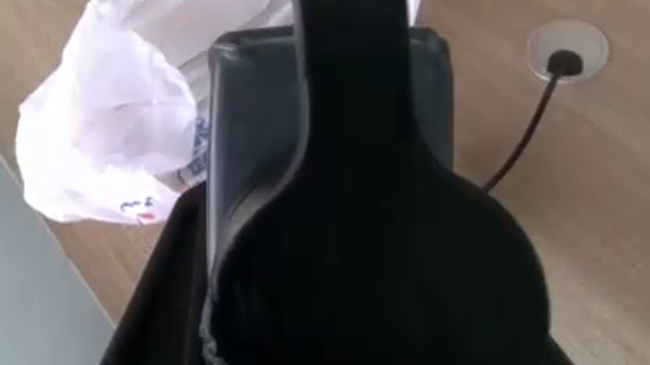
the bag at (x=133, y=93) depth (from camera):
40.3 centimeters.
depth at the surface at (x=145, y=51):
41.8 centimeters.
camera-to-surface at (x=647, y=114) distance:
44.1 centimeters.
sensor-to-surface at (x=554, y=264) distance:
39.7 centimeters.
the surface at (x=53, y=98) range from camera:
37.8 centimeters.
